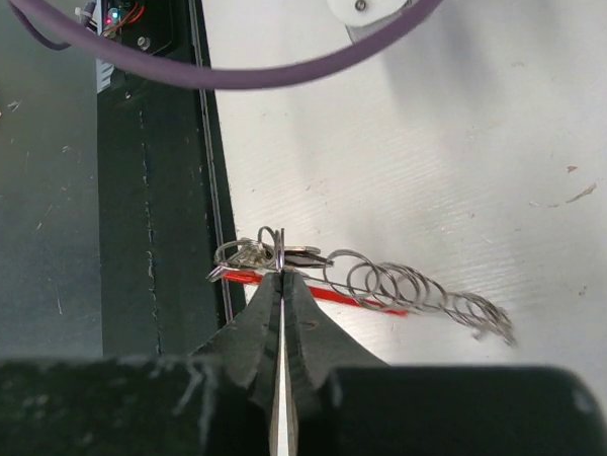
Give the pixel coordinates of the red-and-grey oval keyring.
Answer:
[394, 288]

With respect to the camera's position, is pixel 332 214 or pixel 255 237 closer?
pixel 332 214

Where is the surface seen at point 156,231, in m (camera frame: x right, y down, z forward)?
(-0.134, 0.003, 0.392)

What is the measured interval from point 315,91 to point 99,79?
0.275m

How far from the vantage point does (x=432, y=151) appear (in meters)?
0.299

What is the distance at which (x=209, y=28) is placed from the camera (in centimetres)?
41.8

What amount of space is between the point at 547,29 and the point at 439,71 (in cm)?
6.8

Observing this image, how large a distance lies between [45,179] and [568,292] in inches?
20.03

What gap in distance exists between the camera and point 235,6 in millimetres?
409

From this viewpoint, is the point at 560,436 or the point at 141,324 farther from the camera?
the point at 141,324

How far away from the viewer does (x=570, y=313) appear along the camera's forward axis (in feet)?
0.809

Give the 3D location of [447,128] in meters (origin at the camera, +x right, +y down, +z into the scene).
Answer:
(0.097, -0.067, 0.298)

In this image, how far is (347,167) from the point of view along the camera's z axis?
32.3cm

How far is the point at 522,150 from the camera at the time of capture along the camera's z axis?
0.275m

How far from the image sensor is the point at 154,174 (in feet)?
1.341

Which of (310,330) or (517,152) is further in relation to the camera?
(517,152)

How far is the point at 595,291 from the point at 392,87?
0.185 meters

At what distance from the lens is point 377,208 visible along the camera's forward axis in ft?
1.006
